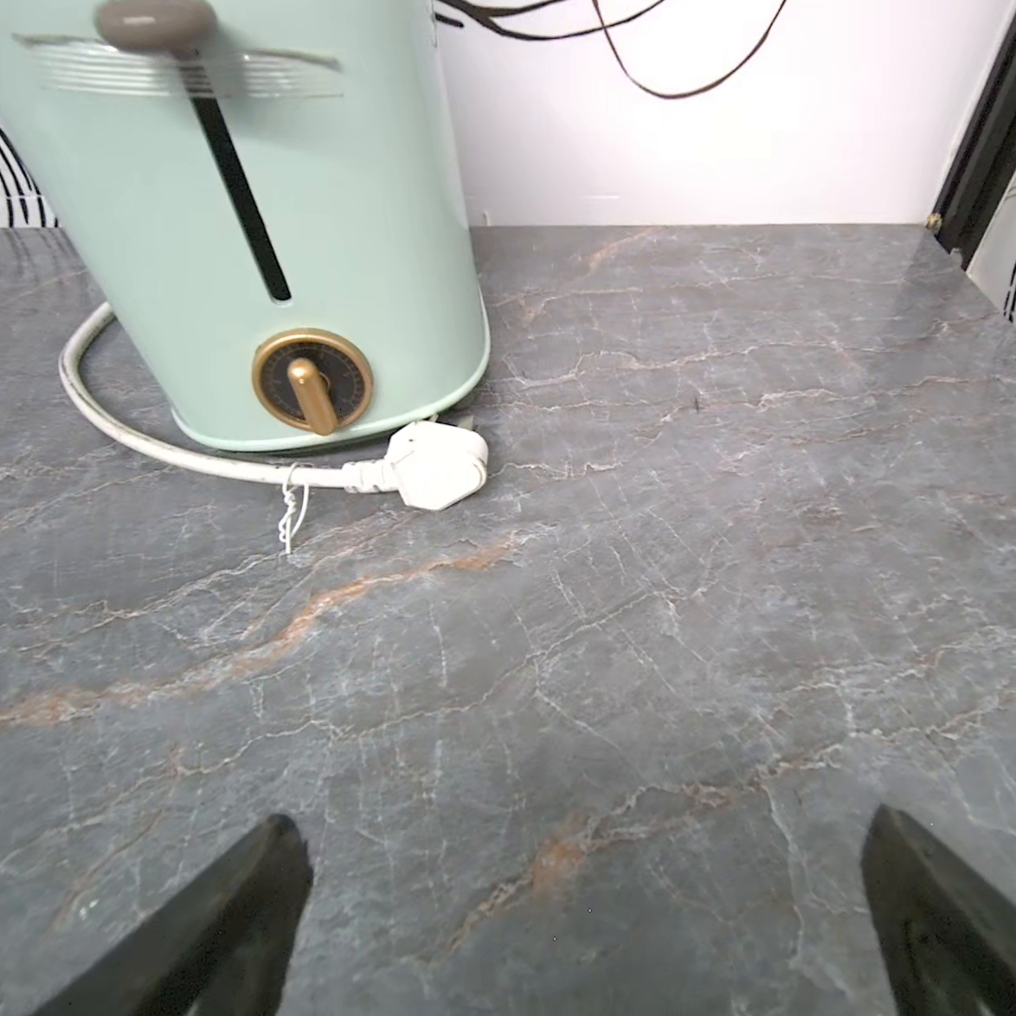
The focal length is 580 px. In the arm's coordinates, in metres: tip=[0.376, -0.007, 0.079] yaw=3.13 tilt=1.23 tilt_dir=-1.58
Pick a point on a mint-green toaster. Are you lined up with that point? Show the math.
Mint-green toaster: pixel (278, 217)
Spot straight below the gripper: (590, 934)
Error right in the picture ≈ -0.096 m
Error up in the picture ≈ 0.149 m
Picture right, in the arm's axes = (cos(yaw), sin(yaw)) = (cos(3.13), sin(3.13)) = (-1.000, 0.012)
Picture up, in the arm's axes = (-sin(yaw), cos(yaw)) = (-0.012, -1.000)
Move = error right × picture right + error up × picture up = -0.096 × (-1.000, 0.012) + 0.149 × (-0.012, -1.000) = (0.094, -0.150) m
New position = tip + move = (0.376, -0.007) + (0.094, -0.150) = (0.470, -0.157) m
Distance to move = √(0.094² + (-0.150)²) = 0.177 m
Lined up (within 0.02 m)? 0.177 ≥ 0.02, so no
